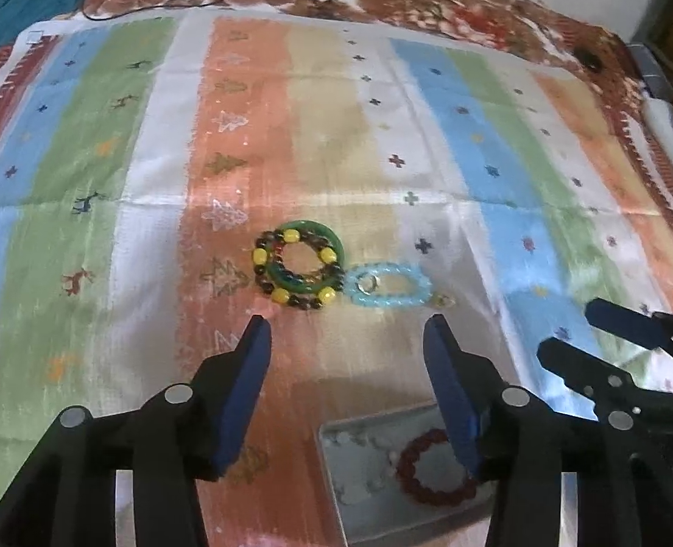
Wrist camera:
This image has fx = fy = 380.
Q: distance between the surface at 209,277 and the surface at 412,338? I need it in metres.
0.180 meters
I need to know which is nearer the camera, the surface at 317,294 or the surface at 340,83.
the surface at 317,294
What's the distance to the surface at 103,178 from the camera position? I need it in metres.
0.318 meters
camera to the surface at 211,211 distance pls
I need it in metres.
0.335 meters
From this vantage point, how far off is the surface at 209,277? I need it in metres.
0.303 meters
What depth does the camera see the surface at 412,338 at? I need it in metres.
0.317 meters
Distance of the surface at 565,450 from the lens? I need it in metres.
0.064 meters
